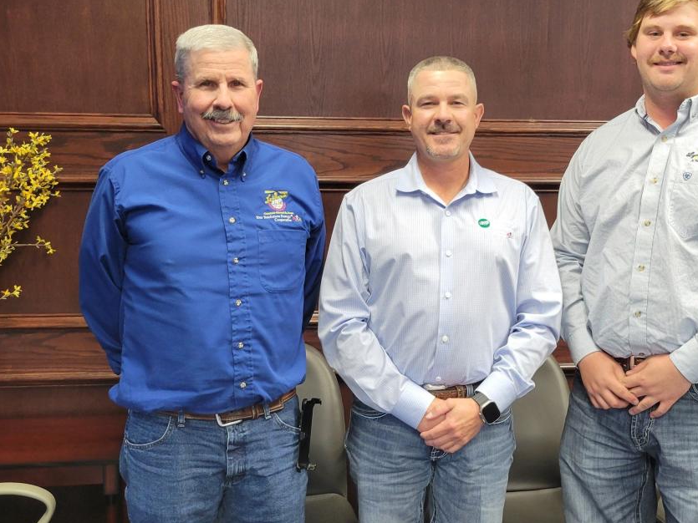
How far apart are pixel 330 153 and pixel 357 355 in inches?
36.9

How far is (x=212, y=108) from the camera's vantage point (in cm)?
167

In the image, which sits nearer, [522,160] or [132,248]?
[132,248]

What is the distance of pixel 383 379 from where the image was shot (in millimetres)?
1809

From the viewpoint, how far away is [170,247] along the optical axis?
1685 millimetres

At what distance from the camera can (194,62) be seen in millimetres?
1686

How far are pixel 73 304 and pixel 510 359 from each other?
1.47 meters

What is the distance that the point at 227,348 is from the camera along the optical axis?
5.58 feet

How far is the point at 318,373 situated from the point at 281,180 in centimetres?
79

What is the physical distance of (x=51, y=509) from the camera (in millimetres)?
2030

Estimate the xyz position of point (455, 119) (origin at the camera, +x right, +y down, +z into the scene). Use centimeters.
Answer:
(26, -34, 183)

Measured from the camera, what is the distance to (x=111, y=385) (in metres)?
2.55

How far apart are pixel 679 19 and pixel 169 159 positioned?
4.11ft

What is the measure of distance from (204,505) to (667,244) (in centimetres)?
127

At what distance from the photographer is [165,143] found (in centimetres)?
180

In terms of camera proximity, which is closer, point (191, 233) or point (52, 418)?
point (191, 233)

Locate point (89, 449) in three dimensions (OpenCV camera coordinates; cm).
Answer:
(-77, 55, 222)

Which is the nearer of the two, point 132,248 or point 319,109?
point 132,248

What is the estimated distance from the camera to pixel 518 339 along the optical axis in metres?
1.87

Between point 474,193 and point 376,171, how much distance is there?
0.73 meters

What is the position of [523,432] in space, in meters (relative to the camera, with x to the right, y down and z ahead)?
(0.57, 0.56, 2.47)
